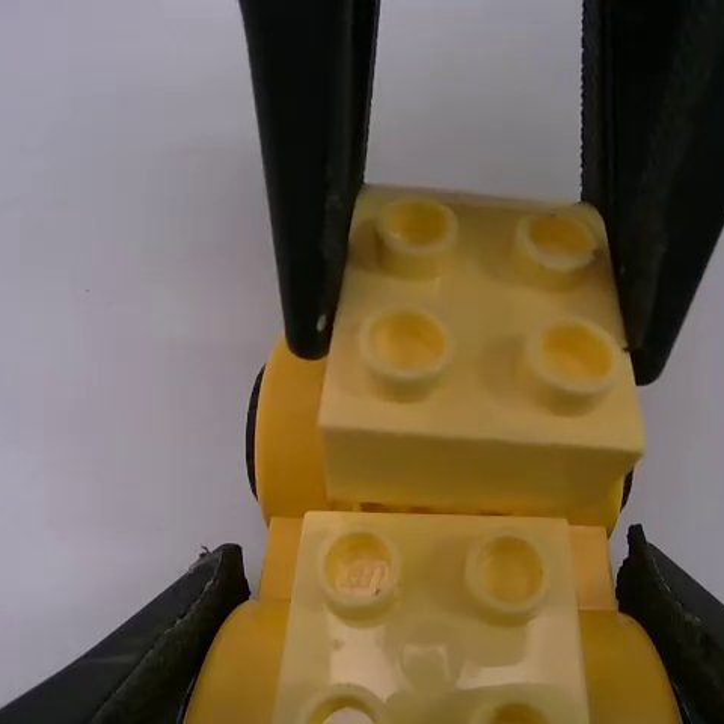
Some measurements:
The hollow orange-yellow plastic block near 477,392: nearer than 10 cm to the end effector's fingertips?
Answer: yes
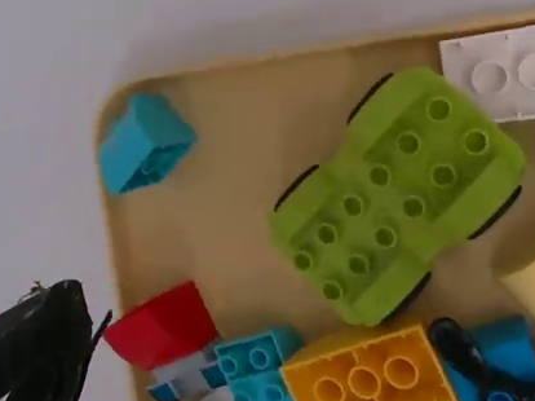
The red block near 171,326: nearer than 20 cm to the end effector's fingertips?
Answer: yes
